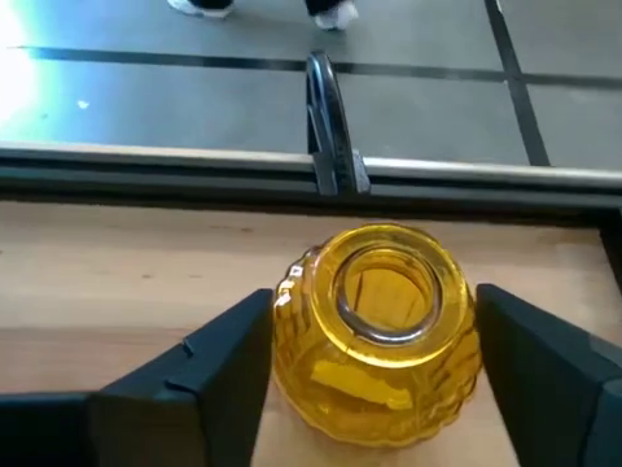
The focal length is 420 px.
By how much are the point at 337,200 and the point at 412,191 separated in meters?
0.04

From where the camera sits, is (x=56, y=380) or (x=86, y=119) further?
(x=86, y=119)

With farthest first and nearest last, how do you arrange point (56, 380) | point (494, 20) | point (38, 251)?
point (494, 20), point (38, 251), point (56, 380)

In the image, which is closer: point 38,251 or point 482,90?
point 38,251

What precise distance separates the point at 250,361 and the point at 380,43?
1963mm

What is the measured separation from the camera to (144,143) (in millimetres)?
1495

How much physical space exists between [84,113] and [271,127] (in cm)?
69.6

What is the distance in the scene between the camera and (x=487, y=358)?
0.306ft

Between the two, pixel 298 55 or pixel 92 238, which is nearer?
pixel 92 238

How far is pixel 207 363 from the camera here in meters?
0.07

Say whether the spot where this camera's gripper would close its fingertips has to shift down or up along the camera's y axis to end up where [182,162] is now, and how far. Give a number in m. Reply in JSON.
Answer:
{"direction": "up", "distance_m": 0.057}

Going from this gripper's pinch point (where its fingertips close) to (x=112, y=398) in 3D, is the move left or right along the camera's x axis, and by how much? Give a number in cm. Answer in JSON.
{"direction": "left", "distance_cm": 3.7}

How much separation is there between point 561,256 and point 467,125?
56.87 inches

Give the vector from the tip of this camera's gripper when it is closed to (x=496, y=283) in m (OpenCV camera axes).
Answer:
(0.074, 0.006, 0.093)

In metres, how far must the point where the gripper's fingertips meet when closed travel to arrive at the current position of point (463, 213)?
0.14

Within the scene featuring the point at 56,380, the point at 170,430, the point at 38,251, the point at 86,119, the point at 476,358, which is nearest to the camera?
the point at 170,430

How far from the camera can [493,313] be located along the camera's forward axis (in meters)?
0.09

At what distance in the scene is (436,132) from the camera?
149.8cm

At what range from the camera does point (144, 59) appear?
1.77 meters

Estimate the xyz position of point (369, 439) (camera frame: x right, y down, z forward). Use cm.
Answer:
(1.4, 4.9, 9.9)

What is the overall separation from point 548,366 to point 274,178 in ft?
0.57

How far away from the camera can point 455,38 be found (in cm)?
184.0

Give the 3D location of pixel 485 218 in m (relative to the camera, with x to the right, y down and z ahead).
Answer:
(0.094, -0.008, 0.221)

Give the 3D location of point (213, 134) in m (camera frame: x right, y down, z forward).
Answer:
(-0.344, -0.351, 1.515)

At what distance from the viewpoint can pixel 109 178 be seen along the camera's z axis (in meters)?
0.23

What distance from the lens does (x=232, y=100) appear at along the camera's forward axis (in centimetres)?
161.9

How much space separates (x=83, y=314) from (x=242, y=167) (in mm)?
103
